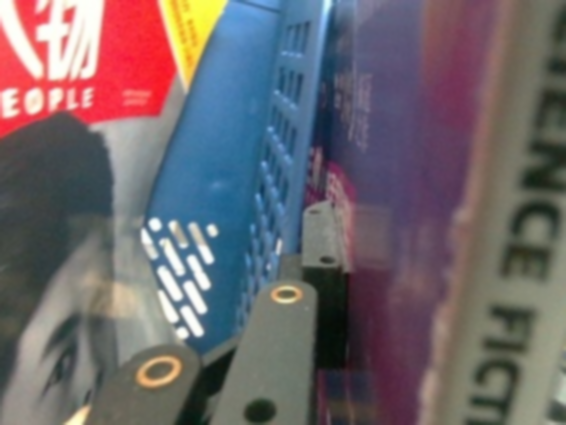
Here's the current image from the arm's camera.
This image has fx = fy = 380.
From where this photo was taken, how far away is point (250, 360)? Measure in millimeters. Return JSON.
{"estimate_mm": 61}
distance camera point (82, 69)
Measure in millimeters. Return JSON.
{"estimate_mm": 121}
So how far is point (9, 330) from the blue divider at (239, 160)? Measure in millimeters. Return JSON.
{"estimate_mm": 141}
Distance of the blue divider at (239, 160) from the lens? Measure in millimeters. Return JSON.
{"estimate_mm": 220}
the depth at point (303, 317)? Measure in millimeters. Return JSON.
{"estimate_mm": 71}
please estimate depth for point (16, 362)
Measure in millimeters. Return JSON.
{"estimate_mm": 104}
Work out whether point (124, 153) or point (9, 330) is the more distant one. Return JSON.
{"estimate": "point (124, 153)"}
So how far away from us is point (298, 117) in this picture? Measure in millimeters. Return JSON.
{"estimate_mm": 128}
